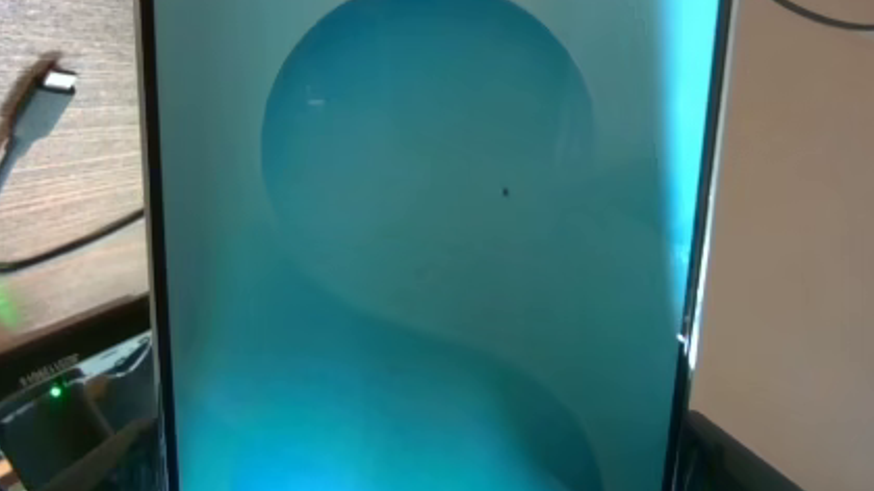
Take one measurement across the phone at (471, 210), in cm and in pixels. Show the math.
Actual size ≈ 7.1 cm
Edges: (148, 210), (708, 210)
Size in pixels = 708 − 148 = 560 px
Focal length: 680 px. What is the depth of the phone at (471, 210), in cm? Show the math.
Distance from the camera = focal length × actual size ÷ size in pixels = 680 × 7.1 ÷ 560 = 8.6 cm
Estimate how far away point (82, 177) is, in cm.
28.2
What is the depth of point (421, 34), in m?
0.081
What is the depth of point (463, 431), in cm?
9.0
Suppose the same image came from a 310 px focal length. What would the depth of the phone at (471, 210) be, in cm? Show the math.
Distance from the camera = focal length × actual size ÷ size in pixels = 310 × 7.1 ÷ 560 = 3.9 cm
